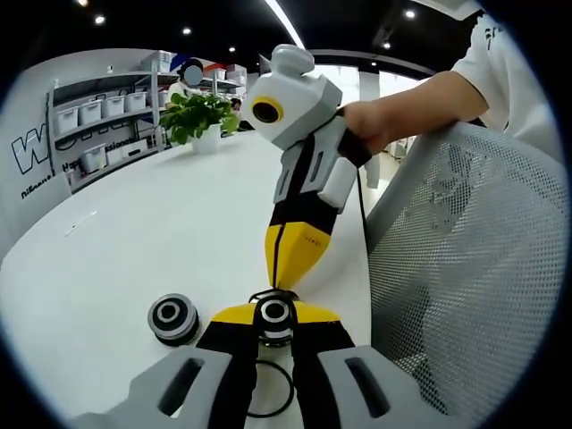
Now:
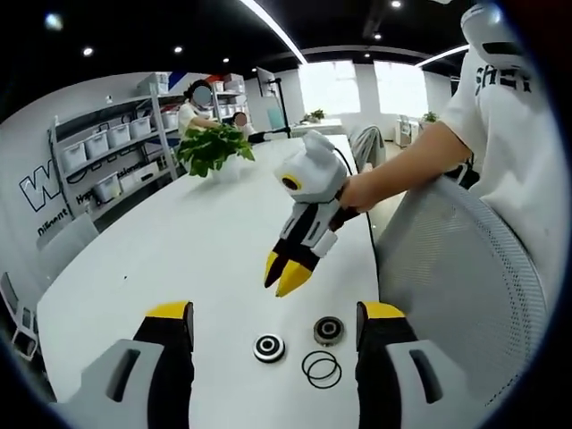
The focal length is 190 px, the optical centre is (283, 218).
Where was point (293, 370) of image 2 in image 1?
hidden
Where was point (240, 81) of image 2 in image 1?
[243, 73]
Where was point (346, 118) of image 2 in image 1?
hidden
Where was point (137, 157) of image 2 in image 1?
[128, 133]
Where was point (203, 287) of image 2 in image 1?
[135, 237]
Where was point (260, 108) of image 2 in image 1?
hidden
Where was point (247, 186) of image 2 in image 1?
[224, 156]
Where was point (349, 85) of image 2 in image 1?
[352, 91]
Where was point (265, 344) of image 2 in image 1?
[167, 314]
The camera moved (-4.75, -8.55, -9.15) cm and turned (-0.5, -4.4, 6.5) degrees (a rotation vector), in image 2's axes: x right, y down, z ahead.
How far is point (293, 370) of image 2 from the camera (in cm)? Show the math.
Same point in image 1: hidden, so can't triangulate
Depth ≈ 18.7 cm
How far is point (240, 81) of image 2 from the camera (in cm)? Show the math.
Same point in image 1: (243, 73)
Lens distortion: too large to triangulate
Depth ≈ 365.8 cm
